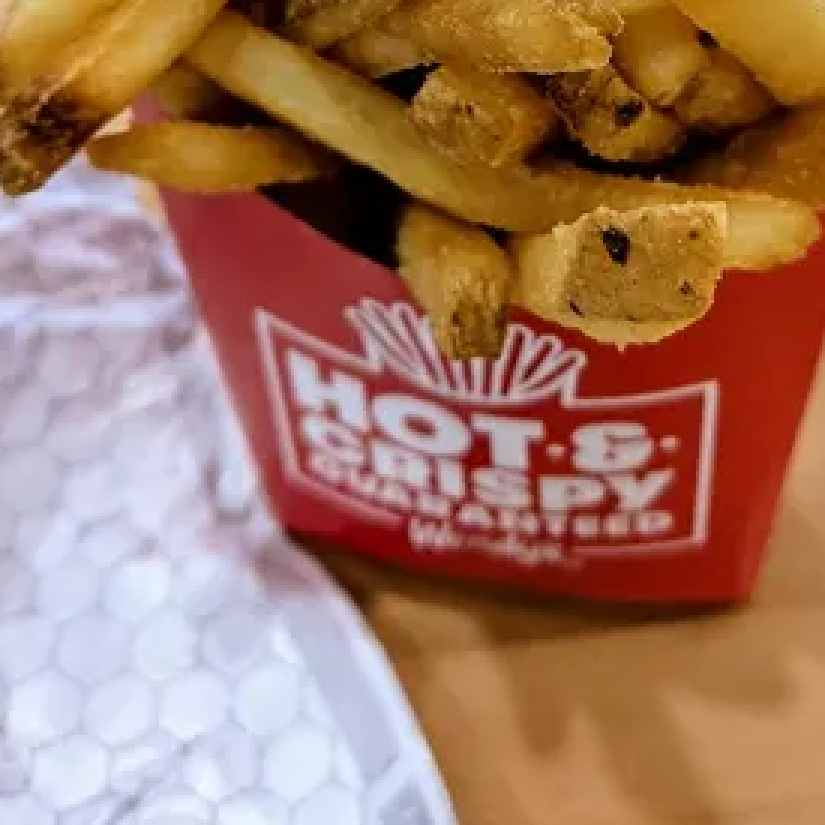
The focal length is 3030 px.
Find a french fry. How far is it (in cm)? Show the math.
Pixel: (448, 175)
Endpoints: (190, 55), (796, 253)
Span in pixels = √((796 − 190)² + (253 − 55)²) = 638 px
Actual span ≈ 7.0 cm
Distance = focal length × actual span ÷ span in pixels = 3030 × 7.0 ÷ 638 = 33.2 cm
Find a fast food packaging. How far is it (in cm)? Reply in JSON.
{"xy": [553, 394], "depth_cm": 35.2}
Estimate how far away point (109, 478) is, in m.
0.393
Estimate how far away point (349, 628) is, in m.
0.375
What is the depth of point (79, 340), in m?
0.407
